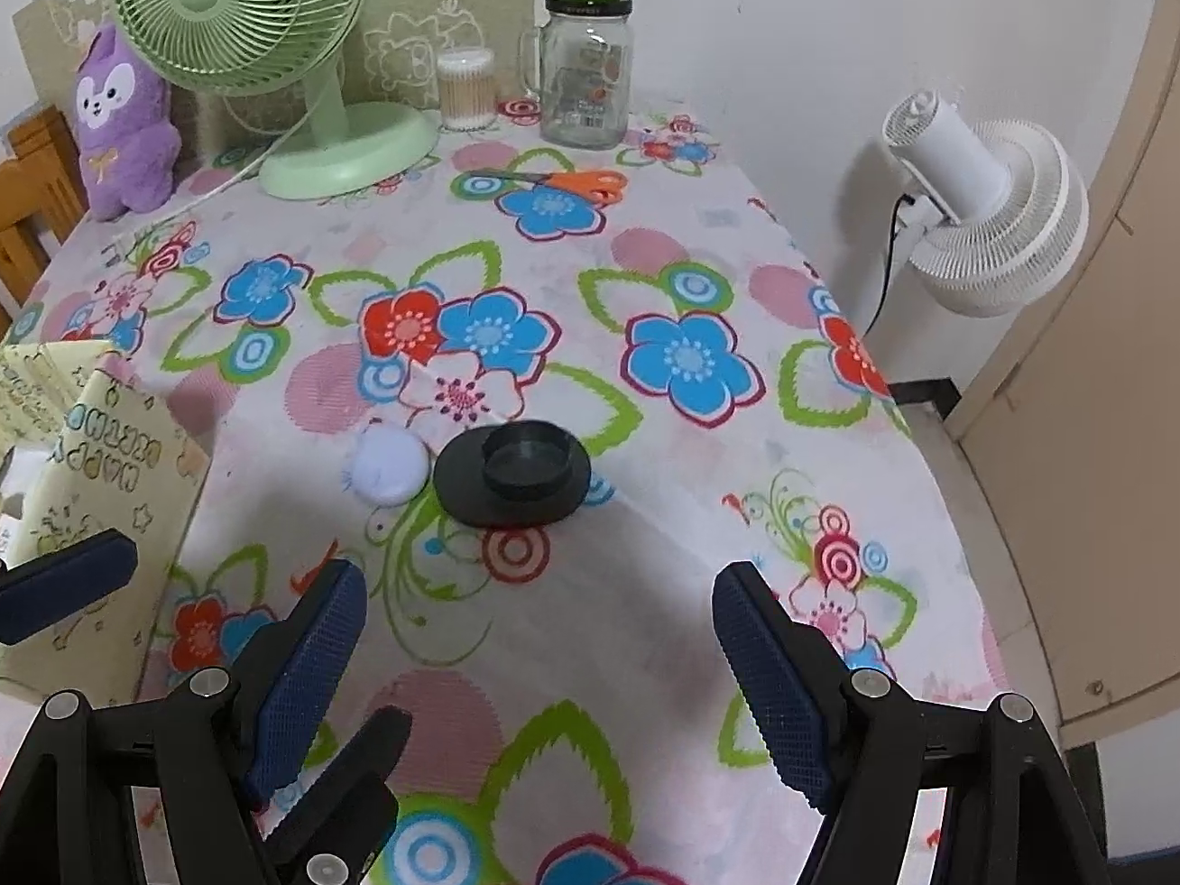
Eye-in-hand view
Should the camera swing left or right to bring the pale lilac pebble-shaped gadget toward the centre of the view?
left
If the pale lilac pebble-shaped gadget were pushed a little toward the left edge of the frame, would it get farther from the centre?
yes
